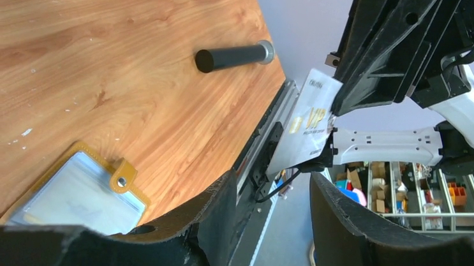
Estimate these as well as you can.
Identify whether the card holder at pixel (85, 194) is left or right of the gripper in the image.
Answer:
Left
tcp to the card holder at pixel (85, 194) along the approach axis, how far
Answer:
0.040m
